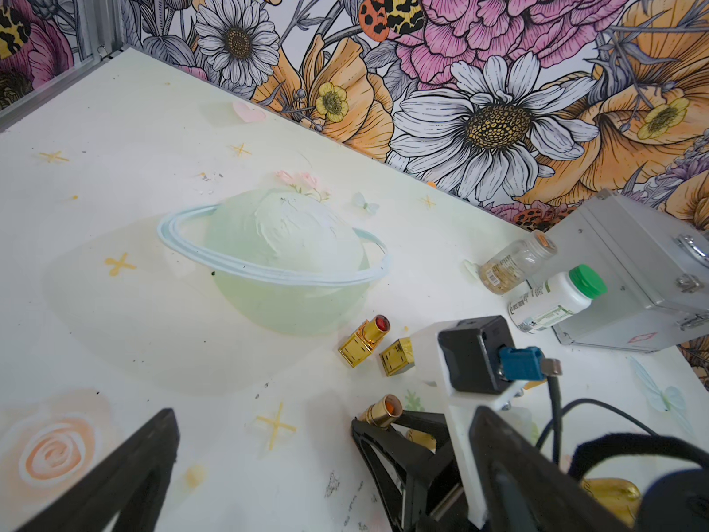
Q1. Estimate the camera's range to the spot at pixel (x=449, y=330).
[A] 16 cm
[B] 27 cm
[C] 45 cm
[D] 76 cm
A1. [A] 16 cm

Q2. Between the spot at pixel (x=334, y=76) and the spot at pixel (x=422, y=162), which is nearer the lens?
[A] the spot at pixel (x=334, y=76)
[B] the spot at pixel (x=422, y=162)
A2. [A] the spot at pixel (x=334, y=76)

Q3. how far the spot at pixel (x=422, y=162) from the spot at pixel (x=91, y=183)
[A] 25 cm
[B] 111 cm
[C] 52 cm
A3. [C] 52 cm

